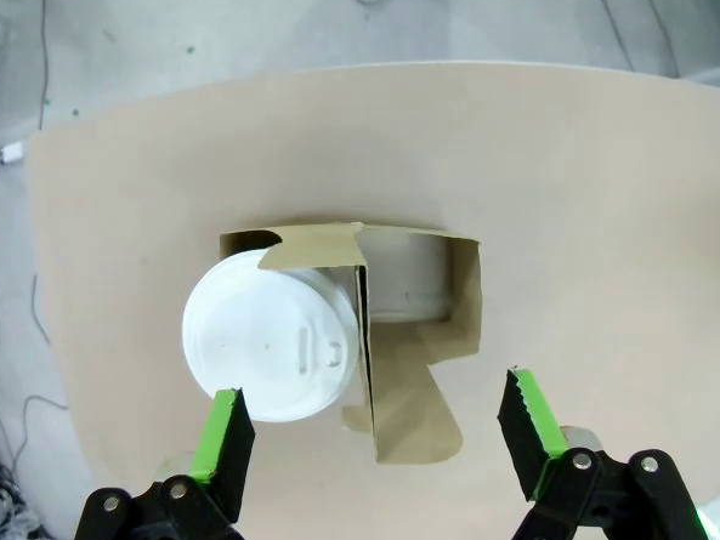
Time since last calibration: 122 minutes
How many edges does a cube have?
Twelve edges
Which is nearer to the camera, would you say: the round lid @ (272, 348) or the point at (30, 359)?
Between the round lid @ (272, 348) and the point at (30, 359), the one more in the foreground is the round lid @ (272, 348).
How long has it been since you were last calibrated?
It has been 122 minutes since my last calibration.
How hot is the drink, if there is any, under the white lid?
I can't tell from a photo how hot it is, or even whether there's a drink inside.
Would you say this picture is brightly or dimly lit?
Brightly lit
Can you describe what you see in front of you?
I'm looking down at a tan tabletop with an open brown cardboard holder on it, and a cup with a white lid sits in its left side. Two black gripper jaws with green edges reach in from the bottom of the view. Beyond the table there is a pale grey floor with some cables on it.
